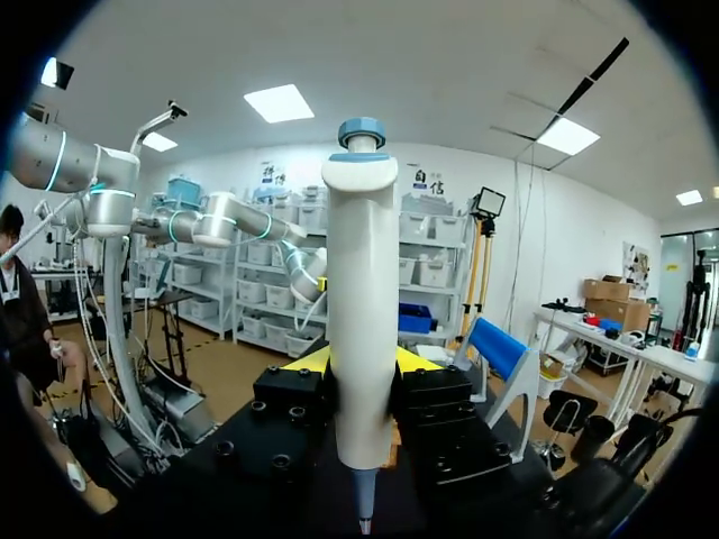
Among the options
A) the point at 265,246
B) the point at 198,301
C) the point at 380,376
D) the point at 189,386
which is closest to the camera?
the point at 380,376

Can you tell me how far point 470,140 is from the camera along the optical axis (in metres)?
2.30

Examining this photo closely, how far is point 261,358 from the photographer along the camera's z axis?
2.14 metres

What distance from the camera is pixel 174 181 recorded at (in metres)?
2.61

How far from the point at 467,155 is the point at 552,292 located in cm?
208.6

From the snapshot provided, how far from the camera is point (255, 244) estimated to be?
2.36m

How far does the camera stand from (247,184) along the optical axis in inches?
115.00

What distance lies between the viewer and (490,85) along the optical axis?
1325 millimetres

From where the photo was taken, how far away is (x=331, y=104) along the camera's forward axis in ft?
6.59

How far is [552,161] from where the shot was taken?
211.2cm

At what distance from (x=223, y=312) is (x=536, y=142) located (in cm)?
410.2

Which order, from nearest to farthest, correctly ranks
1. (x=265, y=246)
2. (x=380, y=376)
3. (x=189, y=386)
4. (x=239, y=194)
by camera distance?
(x=380, y=376) < (x=189, y=386) < (x=265, y=246) < (x=239, y=194)

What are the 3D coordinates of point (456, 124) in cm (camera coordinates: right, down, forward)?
(96.6, -145.0, 204.5)

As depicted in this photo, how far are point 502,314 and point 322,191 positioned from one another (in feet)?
8.10

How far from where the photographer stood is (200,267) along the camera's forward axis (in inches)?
110.86

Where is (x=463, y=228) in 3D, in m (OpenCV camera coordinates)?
(0.907, -0.312, 2.032)

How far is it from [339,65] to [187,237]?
1724 mm

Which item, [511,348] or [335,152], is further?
[335,152]

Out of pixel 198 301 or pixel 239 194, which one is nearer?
pixel 198 301

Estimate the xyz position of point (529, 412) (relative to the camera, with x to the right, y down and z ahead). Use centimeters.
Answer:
(29.3, 26.6, 27.9)

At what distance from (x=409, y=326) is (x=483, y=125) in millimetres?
2149

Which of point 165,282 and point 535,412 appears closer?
point 535,412

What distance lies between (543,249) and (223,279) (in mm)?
3880
